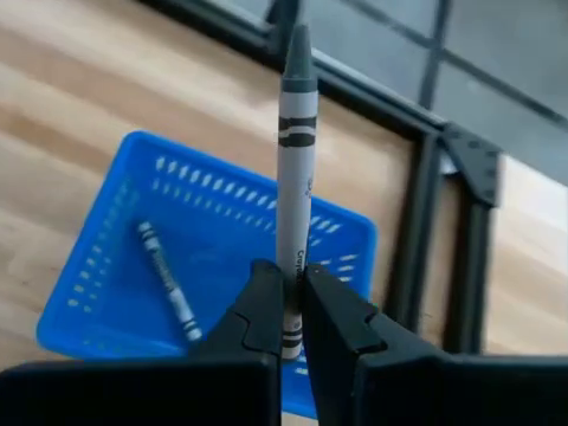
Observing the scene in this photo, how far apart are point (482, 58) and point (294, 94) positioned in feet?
6.992

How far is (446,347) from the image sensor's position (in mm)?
289

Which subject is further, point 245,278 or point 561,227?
point 561,227

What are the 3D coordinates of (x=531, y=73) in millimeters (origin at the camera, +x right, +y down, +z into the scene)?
(1235, -695, 1973)

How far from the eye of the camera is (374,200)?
31.3 cm

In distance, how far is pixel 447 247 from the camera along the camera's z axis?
32.2 centimetres

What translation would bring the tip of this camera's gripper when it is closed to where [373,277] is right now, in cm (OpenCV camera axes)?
(6.2, 2.9, 18.0)

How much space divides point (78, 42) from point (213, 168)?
5.98 inches

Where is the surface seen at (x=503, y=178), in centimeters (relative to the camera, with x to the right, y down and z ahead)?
(20.0, -3.2, 36.1)

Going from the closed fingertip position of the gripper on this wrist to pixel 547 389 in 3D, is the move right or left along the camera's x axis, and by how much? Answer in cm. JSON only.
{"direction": "right", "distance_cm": 2.0}

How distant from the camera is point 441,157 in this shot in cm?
32.6

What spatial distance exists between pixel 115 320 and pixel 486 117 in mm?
1880

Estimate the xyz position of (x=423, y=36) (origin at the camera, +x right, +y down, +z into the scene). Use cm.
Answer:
(62.2, -79.5, 175.2)

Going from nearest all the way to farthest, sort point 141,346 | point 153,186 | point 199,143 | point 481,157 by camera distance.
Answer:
point 141,346 < point 153,186 < point 199,143 < point 481,157

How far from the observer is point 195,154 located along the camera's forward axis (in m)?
0.206

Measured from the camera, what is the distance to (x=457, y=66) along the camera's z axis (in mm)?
1774

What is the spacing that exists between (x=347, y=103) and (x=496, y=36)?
6.824 feet

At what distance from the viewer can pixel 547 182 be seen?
0.389 metres

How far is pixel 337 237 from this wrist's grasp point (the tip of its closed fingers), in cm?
13.9

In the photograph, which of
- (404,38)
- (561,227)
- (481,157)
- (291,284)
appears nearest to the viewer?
(291,284)

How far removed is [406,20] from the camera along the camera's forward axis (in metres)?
1.746

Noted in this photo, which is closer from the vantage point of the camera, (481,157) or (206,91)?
(206,91)

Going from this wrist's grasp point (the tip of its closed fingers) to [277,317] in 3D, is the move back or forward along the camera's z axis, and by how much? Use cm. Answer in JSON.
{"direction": "back", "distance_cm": 3.8}

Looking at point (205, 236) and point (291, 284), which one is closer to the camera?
point (291, 284)

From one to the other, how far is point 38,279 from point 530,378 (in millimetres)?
240

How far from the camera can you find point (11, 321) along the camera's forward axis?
0.656 feet

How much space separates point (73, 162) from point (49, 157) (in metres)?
0.015
